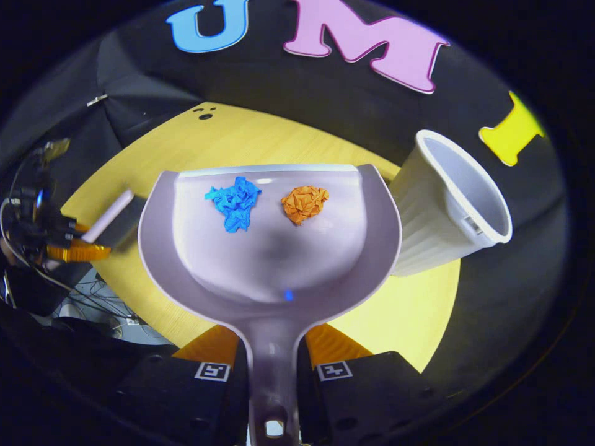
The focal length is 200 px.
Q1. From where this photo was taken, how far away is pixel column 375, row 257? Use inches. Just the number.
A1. 5.3

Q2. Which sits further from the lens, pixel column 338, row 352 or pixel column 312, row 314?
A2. pixel column 312, row 314

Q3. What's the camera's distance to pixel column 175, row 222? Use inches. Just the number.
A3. 5.7

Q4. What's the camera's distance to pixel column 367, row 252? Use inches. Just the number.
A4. 5.7

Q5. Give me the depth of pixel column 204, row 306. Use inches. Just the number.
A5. 4.2

